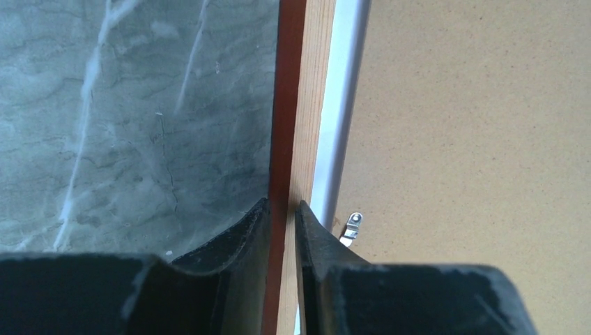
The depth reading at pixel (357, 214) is 20.4 cm.
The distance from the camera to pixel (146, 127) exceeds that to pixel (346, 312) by 8.6 cm.
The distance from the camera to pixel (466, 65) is 17.9 cm.
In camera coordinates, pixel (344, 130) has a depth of 17.7 cm.
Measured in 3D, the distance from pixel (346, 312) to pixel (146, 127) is 11.1 cm.
